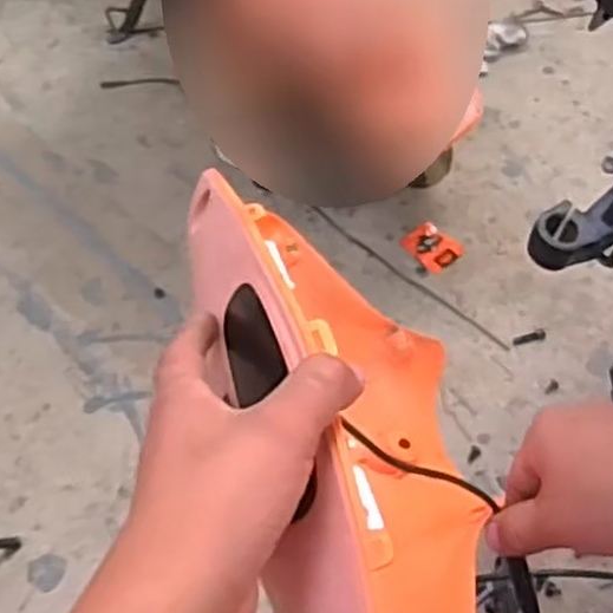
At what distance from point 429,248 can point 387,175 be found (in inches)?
5.52

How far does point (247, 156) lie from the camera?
37.47 inches

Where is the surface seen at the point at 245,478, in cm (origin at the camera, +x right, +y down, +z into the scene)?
(-2.1, 6.2, 32.8)

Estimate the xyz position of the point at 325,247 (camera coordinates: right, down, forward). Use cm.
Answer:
(2.8, -7.8, 111.4)

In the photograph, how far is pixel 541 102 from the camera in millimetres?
1180

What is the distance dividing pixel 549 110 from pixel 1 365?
0.778 metres

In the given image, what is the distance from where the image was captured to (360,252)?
1083mm

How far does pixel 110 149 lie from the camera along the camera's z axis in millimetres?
1266

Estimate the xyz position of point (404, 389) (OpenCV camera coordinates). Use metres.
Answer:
(0.061, 0.049, 0.522)

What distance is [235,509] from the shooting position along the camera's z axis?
323 mm

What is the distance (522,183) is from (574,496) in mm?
784

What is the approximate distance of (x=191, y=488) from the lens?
329mm

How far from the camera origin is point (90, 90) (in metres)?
1.373

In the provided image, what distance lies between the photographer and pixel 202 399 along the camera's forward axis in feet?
1.210

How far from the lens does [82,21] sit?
1485mm
